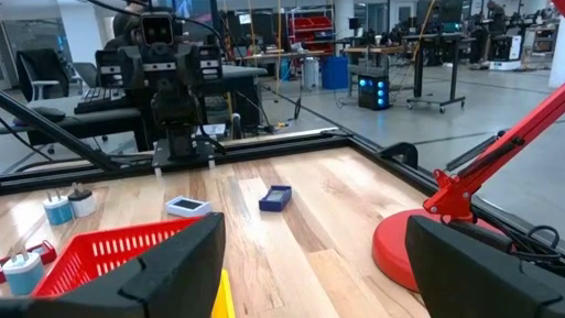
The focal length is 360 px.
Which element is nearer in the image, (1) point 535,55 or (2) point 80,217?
(2) point 80,217

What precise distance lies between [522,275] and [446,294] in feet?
0.067

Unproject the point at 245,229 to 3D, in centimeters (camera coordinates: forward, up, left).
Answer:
(49.4, -9.7, 5.1)

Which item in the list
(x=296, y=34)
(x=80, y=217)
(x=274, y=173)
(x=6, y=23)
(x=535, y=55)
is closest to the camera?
(x=80, y=217)

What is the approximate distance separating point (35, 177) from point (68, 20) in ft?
13.119

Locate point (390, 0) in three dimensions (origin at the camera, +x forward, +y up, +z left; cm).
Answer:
(484.2, 212.3, -144.7)

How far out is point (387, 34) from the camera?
4.767 m

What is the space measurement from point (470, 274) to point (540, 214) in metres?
2.718

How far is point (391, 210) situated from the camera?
1.692ft

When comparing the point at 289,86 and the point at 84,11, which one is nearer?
the point at 84,11

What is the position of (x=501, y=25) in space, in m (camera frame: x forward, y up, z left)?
(4.994, 1.853, -3.050)

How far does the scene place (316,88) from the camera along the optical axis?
207.64 inches

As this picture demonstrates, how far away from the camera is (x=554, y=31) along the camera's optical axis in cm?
509.4

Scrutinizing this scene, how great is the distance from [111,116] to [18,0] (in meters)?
3.813

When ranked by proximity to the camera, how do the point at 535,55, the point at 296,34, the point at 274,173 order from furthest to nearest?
the point at 535,55
the point at 296,34
the point at 274,173

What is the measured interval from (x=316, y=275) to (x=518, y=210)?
8.044 feet

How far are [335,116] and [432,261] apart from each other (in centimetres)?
446.4

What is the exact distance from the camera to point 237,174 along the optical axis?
702mm

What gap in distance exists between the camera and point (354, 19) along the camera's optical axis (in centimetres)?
480.8

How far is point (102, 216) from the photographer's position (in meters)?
0.560

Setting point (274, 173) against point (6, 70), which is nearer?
point (274, 173)

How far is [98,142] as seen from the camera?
1.084m

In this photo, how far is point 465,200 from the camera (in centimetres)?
38.1
